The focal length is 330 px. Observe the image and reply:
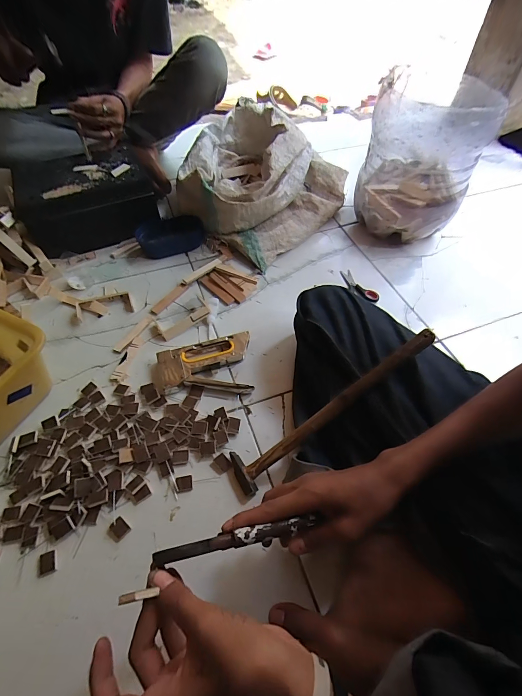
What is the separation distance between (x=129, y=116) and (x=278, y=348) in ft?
2.396

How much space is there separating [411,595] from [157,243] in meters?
0.774

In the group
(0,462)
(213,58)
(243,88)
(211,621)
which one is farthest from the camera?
(243,88)

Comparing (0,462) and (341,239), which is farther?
(341,239)

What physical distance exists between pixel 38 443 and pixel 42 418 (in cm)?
4.7

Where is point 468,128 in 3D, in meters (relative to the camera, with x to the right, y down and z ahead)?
(0.368, -0.388, 0.583)

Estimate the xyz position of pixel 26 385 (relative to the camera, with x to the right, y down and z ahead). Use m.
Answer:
(-0.356, 0.058, 0.500)

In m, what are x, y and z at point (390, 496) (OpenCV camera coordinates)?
(0.126, 0.145, 0.318)

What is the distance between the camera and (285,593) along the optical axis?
398 millimetres

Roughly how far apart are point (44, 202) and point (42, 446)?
508 mm

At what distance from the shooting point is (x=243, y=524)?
313mm

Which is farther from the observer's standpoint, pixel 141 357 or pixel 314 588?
pixel 141 357

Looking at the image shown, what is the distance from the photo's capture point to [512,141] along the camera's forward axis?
1.039 meters

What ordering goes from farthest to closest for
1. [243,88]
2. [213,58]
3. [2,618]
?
[243,88] → [213,58] → [2,618]

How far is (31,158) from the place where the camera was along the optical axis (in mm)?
771

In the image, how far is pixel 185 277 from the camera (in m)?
0.736

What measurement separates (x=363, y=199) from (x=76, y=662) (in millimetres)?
933

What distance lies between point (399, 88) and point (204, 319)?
2.149ft

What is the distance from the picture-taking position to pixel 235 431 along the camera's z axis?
0.518 metres

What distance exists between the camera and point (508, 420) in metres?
0.349

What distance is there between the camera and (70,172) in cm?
74.6

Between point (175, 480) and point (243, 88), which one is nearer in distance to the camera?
point (175, 480)

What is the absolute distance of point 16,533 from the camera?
0.431 metres
